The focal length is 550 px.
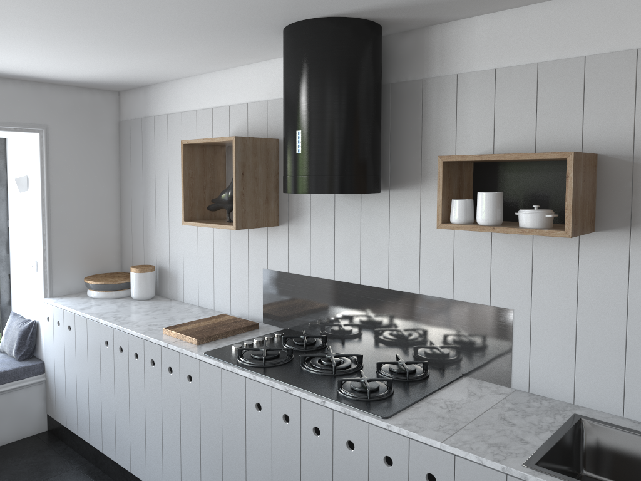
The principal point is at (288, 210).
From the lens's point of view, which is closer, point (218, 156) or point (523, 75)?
point (523, 75)

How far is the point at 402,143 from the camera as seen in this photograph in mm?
2347

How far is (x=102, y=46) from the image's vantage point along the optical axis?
8.43 feet

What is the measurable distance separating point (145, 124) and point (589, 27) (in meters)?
2.72

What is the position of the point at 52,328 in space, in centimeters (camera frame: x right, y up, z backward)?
(-150, -75, -354)

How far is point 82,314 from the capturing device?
3.24m

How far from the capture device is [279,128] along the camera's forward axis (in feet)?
9.35

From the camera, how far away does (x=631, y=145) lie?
69.5 inches

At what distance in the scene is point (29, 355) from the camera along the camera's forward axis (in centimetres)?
369

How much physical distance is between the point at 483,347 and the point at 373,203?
75 cm

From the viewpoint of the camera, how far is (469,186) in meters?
2.12

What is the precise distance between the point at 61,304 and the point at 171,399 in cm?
123

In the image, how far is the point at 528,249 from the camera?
2004 millimetres

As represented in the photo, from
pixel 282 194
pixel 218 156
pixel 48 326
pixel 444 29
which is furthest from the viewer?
pixel 48 326

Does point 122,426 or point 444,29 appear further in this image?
point 122,426

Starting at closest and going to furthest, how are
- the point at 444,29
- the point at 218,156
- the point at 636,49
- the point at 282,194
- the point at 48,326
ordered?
the point at 636,49, the point at 444,29, the point at 282,194, the point at 218,156, the point at 48,326

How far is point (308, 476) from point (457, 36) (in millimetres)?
1765

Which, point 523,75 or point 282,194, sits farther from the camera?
point 282,194

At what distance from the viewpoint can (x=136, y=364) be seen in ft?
9.31

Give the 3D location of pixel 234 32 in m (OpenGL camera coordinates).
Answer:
(-0.23, 0.75, -2.33)

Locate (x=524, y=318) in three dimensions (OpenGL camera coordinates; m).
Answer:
(0.86, -0.39, -2.03)

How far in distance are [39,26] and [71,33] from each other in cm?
14

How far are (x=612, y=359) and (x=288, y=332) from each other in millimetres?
1444
